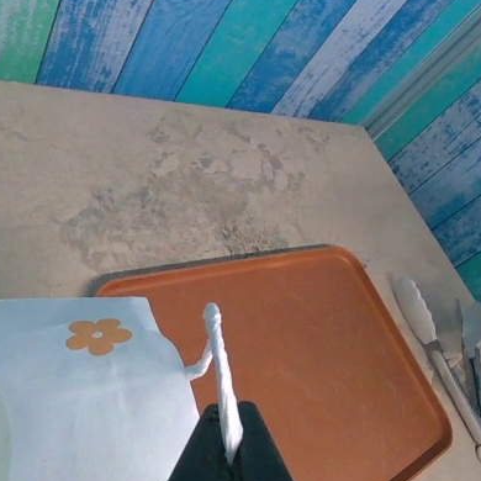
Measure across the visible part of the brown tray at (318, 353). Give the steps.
Physical size ≈ 30.4 cm
Edge pixels: (214, 264), (417, 472)
Apparent size = √((417 - 214)² + (472 - 264)²) = 291 px
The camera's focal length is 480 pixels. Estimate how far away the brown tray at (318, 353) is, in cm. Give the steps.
Depth = focal length × physical size / apparent size = 480 × 30.4 / 291 = 50.1 cm
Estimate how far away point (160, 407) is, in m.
0.16
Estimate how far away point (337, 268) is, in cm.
61.6
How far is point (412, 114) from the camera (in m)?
0.90
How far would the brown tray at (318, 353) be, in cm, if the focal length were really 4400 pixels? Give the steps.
Depth = focal length × physical size / apparent size = 4400 × 30.4 / 291 = 459.7 cm
